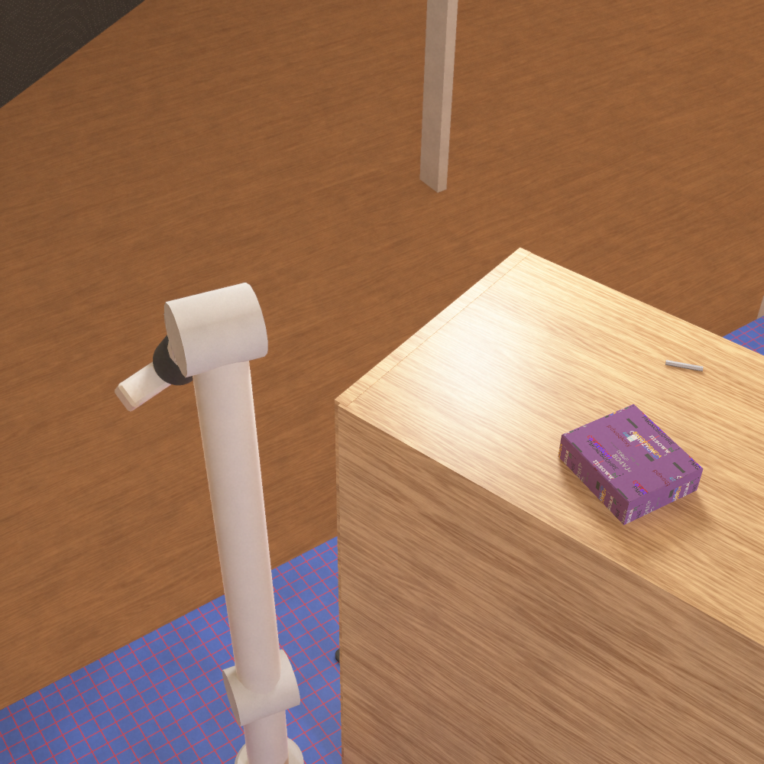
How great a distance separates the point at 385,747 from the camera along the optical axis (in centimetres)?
127.9

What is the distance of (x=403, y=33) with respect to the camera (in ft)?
14.870

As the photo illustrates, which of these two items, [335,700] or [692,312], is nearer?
[335,700]

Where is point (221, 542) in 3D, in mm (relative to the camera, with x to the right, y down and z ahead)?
(-154, 154, 1086)

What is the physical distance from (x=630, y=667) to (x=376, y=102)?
3.437 m

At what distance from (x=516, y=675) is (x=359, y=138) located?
3100mm

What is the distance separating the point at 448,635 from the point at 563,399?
254 mm

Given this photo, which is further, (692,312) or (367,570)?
(692,312)

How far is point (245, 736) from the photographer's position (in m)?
1.313

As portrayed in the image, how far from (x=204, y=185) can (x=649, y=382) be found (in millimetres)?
2869

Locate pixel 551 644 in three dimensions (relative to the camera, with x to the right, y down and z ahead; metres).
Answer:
(0.145, 0.224, 0.962)

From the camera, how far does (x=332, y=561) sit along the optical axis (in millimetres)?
1650

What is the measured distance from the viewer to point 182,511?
2.633 meters

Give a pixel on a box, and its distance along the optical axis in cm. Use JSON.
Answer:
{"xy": [629, 463], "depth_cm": 89.1}

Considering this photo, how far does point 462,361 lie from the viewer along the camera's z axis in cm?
102.0

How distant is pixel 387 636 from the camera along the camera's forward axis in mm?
1137

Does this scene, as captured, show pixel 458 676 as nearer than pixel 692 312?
Yes

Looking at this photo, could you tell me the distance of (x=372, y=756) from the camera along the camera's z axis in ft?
4.314
